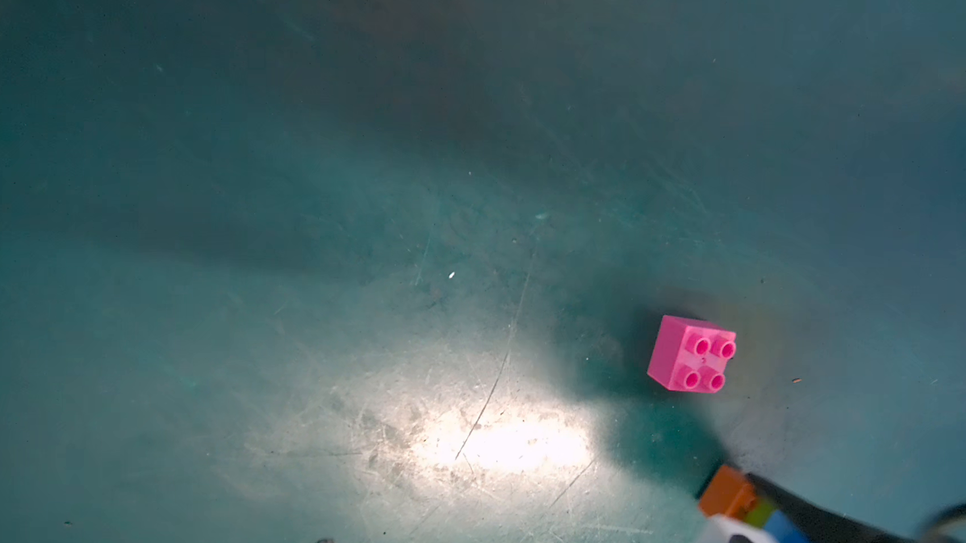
Operator: How far is the pink brick beyond where the jaws currently end, along the gripper axis? I need it in m. Just the number.
Robot: 0.094
Operator: Check whether the pink brick lies right of the TCP. Reply YES or NO.
Robot: YES
